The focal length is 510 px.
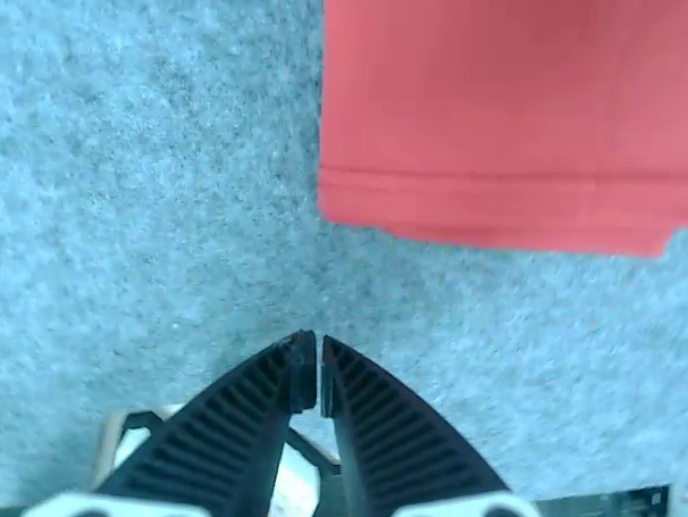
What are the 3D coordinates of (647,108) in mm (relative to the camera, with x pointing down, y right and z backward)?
(-49, 99, -166)

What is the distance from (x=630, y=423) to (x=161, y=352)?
233 mm

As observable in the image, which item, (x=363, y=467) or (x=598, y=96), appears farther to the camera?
(x=598, y=96)

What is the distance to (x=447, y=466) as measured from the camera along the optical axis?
8.7 cm

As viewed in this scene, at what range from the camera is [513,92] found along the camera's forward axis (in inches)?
6.64

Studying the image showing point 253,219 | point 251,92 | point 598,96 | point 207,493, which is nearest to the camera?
point 207,493

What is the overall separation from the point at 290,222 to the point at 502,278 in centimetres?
9.6

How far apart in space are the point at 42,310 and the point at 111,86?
109 millimetres

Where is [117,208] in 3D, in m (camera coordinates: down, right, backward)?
(-0.021, -0.095, -0.217)

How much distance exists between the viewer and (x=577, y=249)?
0.618 feet

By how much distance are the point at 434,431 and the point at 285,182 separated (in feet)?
0.449

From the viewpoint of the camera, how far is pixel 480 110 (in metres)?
0.171

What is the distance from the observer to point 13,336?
243 millimetres

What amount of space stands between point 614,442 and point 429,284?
134 mm

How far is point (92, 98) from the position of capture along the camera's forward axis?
199mm

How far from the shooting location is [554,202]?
179 mm

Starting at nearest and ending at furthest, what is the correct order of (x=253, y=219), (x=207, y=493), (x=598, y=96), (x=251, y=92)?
(x=207, y=493), (x=598, y=96), (x=251, y=92), (x=253, y=219)

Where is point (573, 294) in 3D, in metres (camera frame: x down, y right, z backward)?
(0.016, 0.102, -0.227)

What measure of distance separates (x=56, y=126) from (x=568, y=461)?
28.6 cm

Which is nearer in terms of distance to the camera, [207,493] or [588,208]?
[207,493]

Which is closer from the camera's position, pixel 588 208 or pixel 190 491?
pixel 190 491

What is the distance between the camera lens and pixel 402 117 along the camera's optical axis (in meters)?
0.175

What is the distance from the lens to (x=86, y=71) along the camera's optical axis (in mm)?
196
